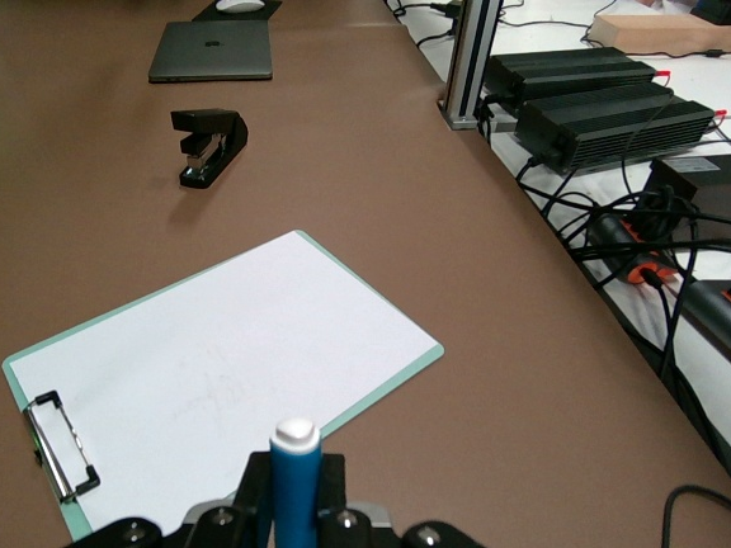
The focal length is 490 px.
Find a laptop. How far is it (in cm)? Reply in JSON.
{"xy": [197, 51], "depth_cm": 91.0}
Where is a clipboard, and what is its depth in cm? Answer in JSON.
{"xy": [178, 383], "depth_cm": 39.6}
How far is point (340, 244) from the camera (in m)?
0.534
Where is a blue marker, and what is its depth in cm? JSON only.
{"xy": [296, 440], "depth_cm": 14.1}
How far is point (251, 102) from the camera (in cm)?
78.7
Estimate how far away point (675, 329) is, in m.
0.438
